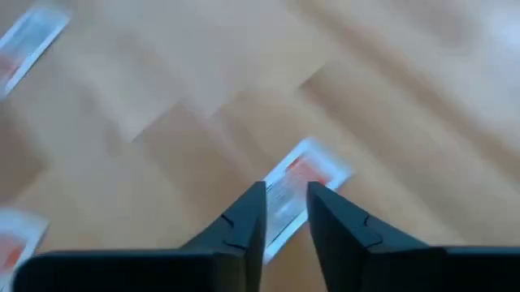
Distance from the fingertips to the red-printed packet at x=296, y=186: 3.8 cm.
